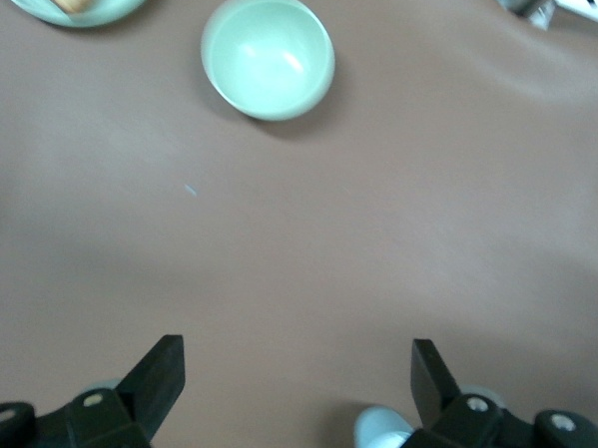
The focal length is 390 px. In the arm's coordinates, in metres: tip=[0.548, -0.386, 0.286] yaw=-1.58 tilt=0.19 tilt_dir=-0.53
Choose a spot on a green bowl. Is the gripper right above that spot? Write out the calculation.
Green bowl: pixel (267, 48)
Going straight down, the gripper lands at: (291, 285)
Offset right in the image ~ -0.027 m
Offset up in the image ~ 0.276 m
Image right, in the arm's axes = (cos(yaw), sin(yaw)) = (cos(-1.58), sin(-1.58)) = (-0.009, -1.000)
Image up, in the arm's axes = (-sin(yaw), cos(yaw)) = (1.000, -0.009)
Move = offset right * image right + offset up * image up = -0.027 * (-0.009, -1.000) + 0.276 * (1.000, -0.009) = (0.276, 0.025) m
Target = tip + move = (0.548, -0.386) + (0.276, 0.025) = (0.824, -0.361) m
Distance to move = sqrt(0.276**2 + 0.025**2) = 0.277 m
Lined up (within 0.02 m)? 0.277 >= 0.02, so no
